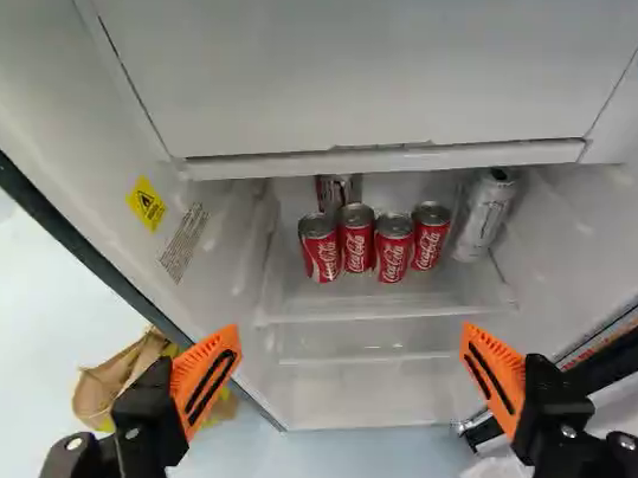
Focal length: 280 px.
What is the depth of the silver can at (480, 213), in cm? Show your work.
Physical span ≈ 5.2 cm
Edges: (469, 208), (501, 223)
Span in pixels = √((501 - 469)² + (223 - 208)²) = 35 px
Depth = focal length · physical span / span in pixels = 280 · 5.2 / 35 = 41.6 cm
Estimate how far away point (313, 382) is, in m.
0.674
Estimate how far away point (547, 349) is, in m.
0.359
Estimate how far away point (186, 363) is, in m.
0.136
